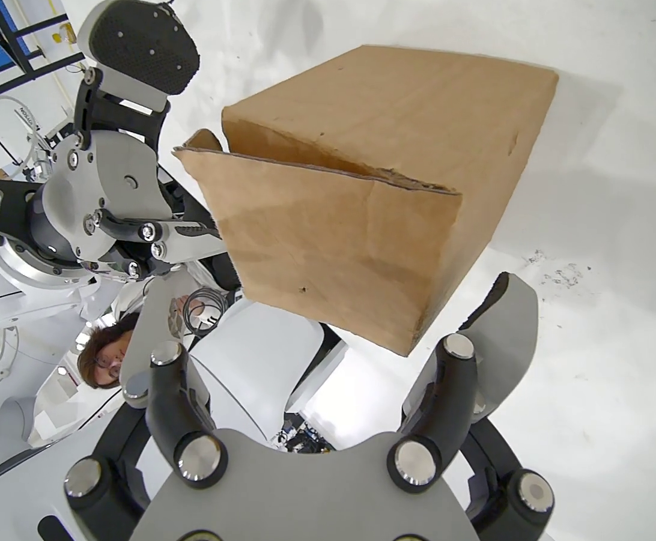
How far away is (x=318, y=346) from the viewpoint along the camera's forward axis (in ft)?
1.759

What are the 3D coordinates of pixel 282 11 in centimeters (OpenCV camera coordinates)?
(-2.4, -13.2, 13.6)

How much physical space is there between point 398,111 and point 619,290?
0.123 metres

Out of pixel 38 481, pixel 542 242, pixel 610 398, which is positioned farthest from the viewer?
pixel 38 481

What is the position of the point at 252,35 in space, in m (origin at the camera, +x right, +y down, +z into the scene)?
(-0.045, -0.139, 0.160)

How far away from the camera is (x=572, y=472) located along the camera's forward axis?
22.7 cm

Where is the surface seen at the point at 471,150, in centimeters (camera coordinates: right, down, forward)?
(3.3, -2.8, 6.4)

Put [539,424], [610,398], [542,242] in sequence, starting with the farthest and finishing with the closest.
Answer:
1. [539,424]
2. [610,398]
3. [542,242]

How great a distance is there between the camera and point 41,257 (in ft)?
0.572

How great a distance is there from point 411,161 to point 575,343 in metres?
0.155

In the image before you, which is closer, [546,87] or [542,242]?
[546,87]

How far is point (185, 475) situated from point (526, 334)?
94mm

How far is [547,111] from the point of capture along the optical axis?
3.68 inches

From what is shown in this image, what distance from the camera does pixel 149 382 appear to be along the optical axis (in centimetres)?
7.8

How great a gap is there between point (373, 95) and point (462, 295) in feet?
0.467

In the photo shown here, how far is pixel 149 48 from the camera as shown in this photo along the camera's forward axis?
0.135 metres

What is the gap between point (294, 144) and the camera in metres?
0.075

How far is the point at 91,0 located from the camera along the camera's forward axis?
0.252 m

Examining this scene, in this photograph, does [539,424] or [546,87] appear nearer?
[546,87]

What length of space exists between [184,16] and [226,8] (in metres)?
0.055

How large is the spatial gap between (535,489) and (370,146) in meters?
0.090

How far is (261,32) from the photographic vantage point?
154 mm

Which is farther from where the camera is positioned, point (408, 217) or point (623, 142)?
point (623, 142)
